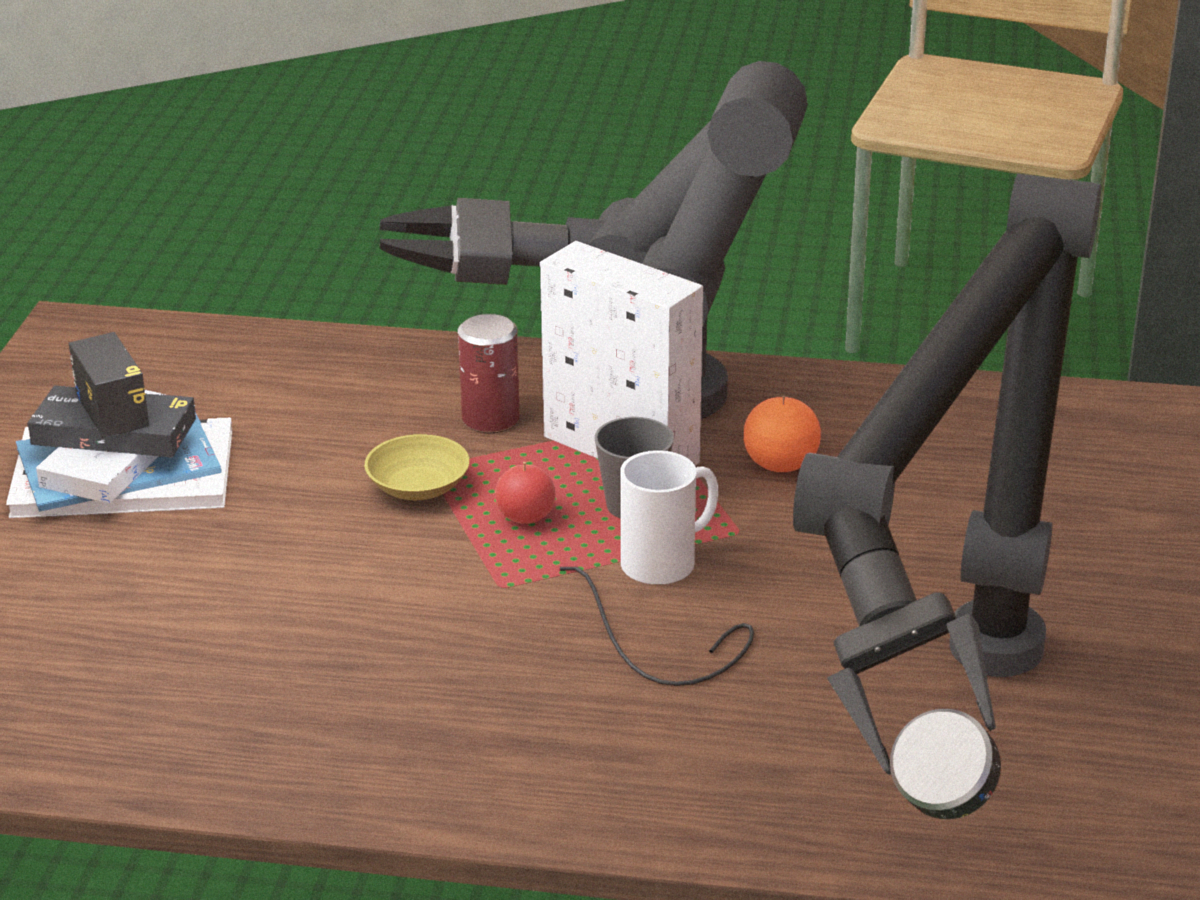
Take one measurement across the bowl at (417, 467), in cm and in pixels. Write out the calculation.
Real size ≈ 11.1 cm
Opposite edges: (365, 467), (467, 467)
Apparent size = 467 − 365 = 102 px
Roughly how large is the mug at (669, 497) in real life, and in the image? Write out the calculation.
Real size ≈ 13.3 cm
Opposite edges: (669, 452), (669, 582)
Apparent size = 582 − 452 = 130 px
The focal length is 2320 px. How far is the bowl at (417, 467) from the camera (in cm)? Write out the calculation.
Distance = focal length × real size / apparent size = 2320 × 11.1 / 102 = 252.5 cm
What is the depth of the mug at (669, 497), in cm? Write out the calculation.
Distance = focal length × real size / apparent size = 2320 × 13.3 / 130 = 237.4 cm
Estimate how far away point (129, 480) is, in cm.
249.2
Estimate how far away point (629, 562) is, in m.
2.382
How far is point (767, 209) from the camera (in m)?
5.029
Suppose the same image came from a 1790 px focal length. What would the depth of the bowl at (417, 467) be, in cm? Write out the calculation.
Distance = focal length × real size / apparent size = 1790 × 11.1 / 102 = 194.8 cm
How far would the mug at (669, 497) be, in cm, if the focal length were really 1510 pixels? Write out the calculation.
Distance = focal length × real size / apparent size = 1510 × 13.3 / 130 = 154.5 cm
